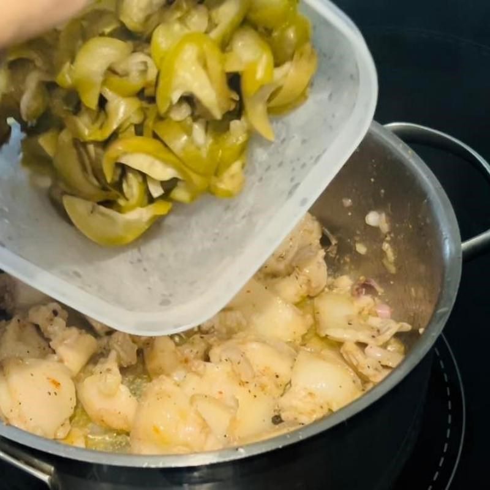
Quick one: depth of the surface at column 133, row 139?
That's 47.5 cm.
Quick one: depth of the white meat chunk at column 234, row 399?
That's 53.3 cm.
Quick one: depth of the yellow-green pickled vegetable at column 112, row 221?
That's 49.6 cm.
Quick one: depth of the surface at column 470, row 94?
That's 60.7 cm.
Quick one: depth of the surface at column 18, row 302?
That's 58.2 cm.
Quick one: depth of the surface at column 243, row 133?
That's 49.0 cm.
